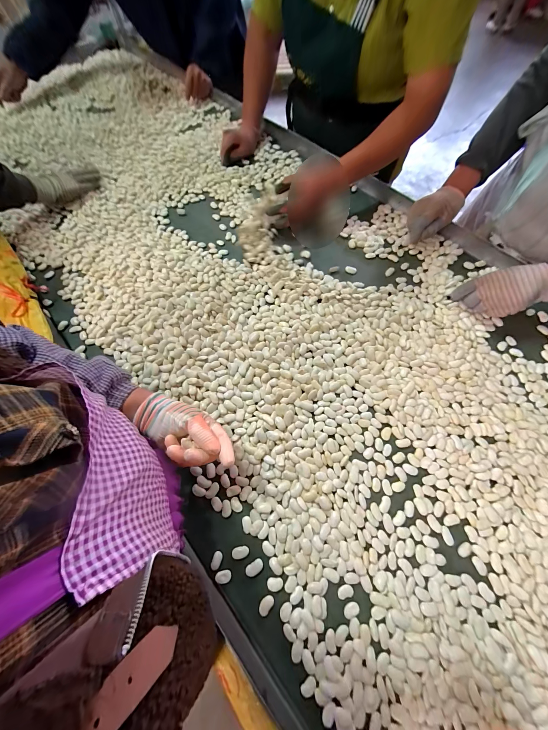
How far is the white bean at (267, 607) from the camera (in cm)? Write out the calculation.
Edges: (272, 596), (259, 614)
Actual size ~ 3.1 cm
Size in the image = sqrt((272 - 259)**2 + (614 - 596)**2) = 22 px
Focal length ~ 240 px
Distance = focal length * actual size / size in the image = 240 * 3.1 / 22 = 33.8 cm
